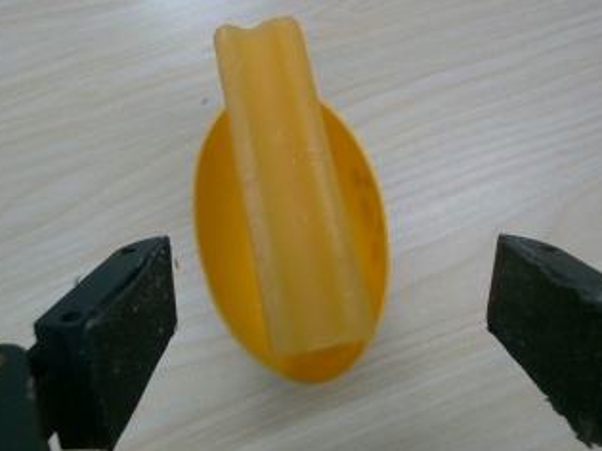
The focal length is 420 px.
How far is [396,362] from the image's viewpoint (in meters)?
0.204

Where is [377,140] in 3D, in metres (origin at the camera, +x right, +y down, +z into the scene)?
(0.045, -0.050, 0.243)

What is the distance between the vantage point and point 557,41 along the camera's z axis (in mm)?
265

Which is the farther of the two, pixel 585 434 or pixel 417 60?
pixel 417 60

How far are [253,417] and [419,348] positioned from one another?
0.288 ft

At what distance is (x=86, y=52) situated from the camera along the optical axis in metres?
0.265

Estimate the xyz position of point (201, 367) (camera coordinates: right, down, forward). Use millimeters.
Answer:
(-49, 71, 204)

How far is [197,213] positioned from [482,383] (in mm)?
158

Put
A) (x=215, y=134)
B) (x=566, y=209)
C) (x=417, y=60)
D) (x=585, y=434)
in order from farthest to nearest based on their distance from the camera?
(x=417, y=60), (x=566, y=209), (x=215, y=134), (x=585, y=434)

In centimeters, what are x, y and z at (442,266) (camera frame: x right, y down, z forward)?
(7.5, 2.2, 21.9)

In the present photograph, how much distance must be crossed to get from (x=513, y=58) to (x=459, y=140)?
72mm

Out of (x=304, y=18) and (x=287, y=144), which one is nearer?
(x=287, y=144)

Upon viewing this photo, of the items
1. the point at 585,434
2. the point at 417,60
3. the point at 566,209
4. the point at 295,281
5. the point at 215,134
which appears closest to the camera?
the point at 585,434

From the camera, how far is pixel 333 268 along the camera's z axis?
12.9 cm

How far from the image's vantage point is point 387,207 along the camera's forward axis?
0.230 m

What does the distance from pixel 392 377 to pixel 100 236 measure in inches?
6.75

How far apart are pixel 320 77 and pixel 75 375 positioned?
23.1cm

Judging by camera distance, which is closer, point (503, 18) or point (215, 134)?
point (215, 134)

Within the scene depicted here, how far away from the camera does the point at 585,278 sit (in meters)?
0.075

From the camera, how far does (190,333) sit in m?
0.210

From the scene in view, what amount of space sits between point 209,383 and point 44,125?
0.183 metres

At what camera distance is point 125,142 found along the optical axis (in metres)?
0.244

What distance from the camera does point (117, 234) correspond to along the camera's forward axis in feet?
0.742
